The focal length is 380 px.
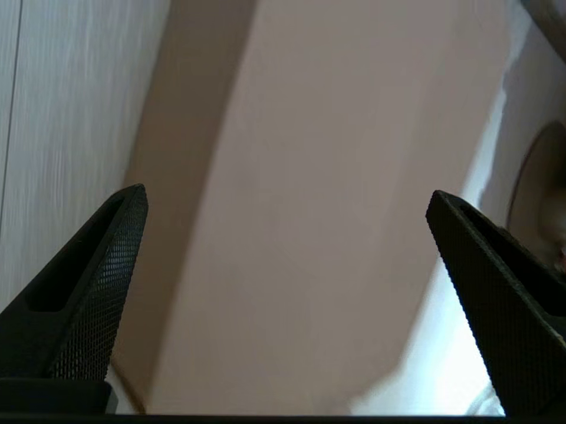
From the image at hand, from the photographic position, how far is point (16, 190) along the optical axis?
21.6 cm

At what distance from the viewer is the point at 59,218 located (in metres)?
0.23

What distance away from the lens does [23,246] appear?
0.732 ft

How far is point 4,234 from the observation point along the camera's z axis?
8.56 inches

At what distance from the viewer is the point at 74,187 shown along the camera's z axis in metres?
0.23

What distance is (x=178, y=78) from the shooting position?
0.789 ft

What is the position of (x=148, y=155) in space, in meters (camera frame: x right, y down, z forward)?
(-0.091, -0.038, 0.251)

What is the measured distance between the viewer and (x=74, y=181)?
0.23 metres

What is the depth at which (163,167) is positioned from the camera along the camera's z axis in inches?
9.95

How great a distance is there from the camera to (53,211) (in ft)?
0.74

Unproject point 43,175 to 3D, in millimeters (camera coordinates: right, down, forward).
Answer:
(-145, -22, 221)

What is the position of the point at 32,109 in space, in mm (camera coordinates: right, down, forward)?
(-145, -59, 211)
